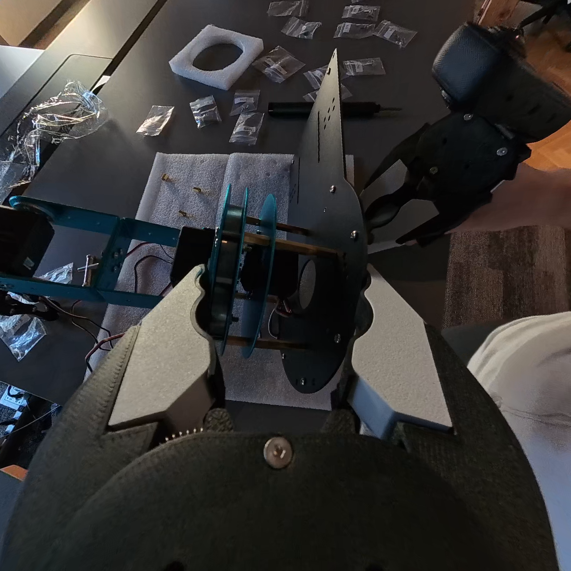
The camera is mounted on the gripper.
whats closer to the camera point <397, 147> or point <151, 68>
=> point <397, 147>
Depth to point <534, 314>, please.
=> roughly 123.4 cm
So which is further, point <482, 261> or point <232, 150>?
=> point <482, 261>
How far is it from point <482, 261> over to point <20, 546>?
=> roughly 174.9 cm
